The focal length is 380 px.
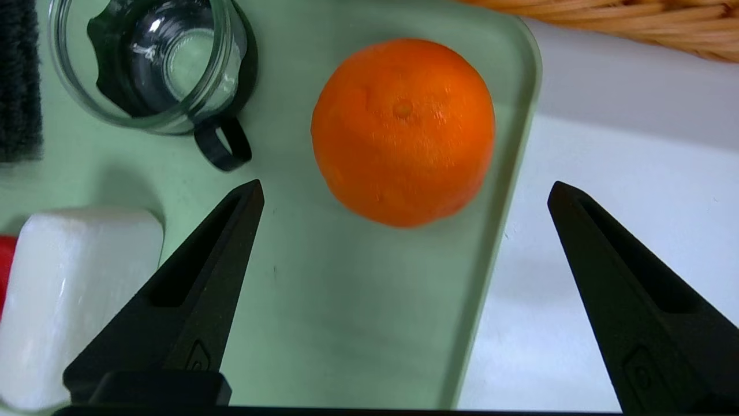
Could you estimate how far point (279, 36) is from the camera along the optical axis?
0.20 meters

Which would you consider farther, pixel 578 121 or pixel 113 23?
pixel 578 121

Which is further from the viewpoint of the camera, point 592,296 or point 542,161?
point 542,161

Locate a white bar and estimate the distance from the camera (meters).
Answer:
(74,289), 0.157 meters

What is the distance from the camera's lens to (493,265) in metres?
0.20

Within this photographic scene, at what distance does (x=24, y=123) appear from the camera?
0.20 metres

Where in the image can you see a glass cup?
(155,63)

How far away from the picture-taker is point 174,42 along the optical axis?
0.20 metres

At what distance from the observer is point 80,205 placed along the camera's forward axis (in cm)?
21.6

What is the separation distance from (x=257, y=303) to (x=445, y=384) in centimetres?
11.2

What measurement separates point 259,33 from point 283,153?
0.07 meters

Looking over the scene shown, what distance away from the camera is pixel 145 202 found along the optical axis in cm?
21.3

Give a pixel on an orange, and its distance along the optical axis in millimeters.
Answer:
[405,127], 125 millimeters

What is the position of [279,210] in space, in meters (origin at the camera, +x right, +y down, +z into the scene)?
(-0.051, -0.002, 0.207)

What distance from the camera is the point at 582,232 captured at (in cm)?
10.6

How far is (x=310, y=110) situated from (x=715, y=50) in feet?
0.65

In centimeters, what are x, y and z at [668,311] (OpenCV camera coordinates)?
(6.5, 2.2, 8.2)

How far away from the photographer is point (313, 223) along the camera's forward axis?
205 mm

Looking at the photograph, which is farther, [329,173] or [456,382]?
[456,382]

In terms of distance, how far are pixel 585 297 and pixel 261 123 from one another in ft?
0.57
